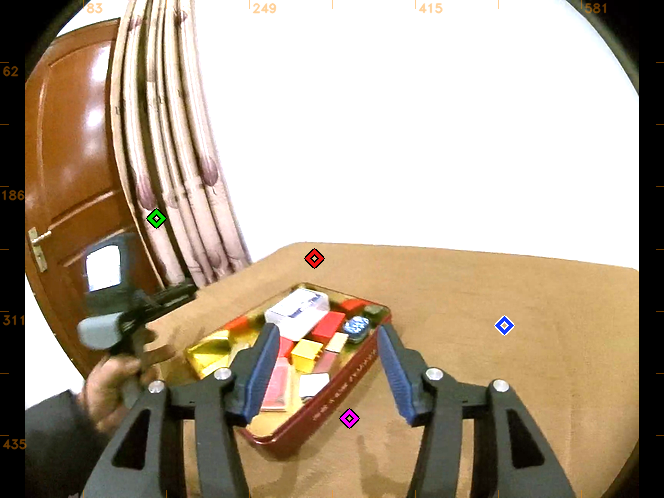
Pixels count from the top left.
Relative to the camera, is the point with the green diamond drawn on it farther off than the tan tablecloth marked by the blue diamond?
Yes
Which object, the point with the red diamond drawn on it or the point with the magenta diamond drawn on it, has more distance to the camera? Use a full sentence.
Of the point with the red diamond drawn on it and the point with the magenta diamond drawn on it, the camera is farther from the point with the red diamond drawn on it.
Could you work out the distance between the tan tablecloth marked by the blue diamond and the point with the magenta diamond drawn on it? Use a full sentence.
The distance of the tan tablecloth marked by the blue diamond from the point with the magenta diamond drawn on it is about 26 centimetres.
